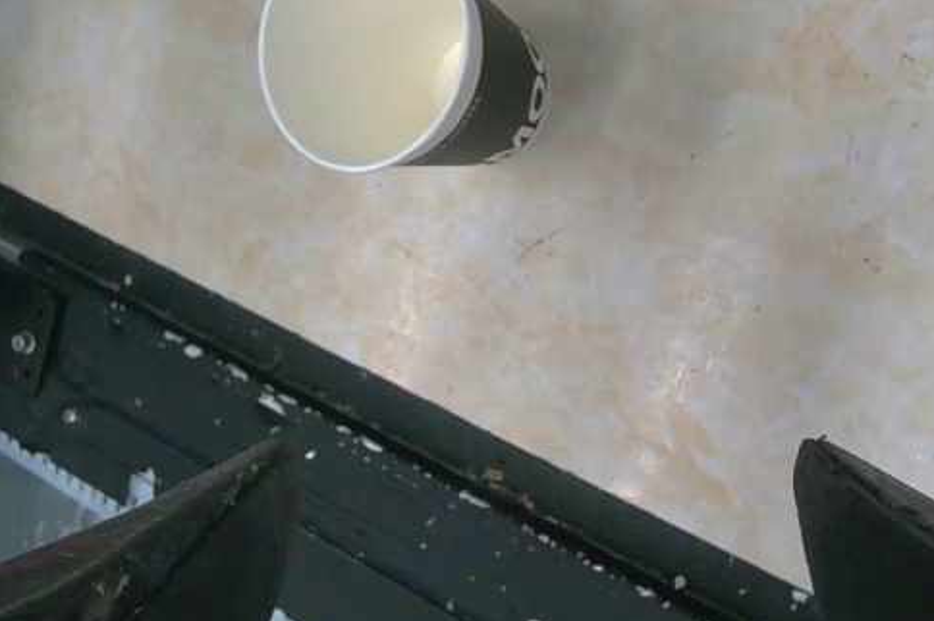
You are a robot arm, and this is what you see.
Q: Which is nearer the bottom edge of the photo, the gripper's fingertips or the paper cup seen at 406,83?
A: The gripper's fingertips.
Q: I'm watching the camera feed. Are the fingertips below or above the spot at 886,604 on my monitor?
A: Above.
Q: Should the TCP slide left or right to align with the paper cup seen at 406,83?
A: Left.
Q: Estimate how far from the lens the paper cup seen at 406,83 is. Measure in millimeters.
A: 391 mm.
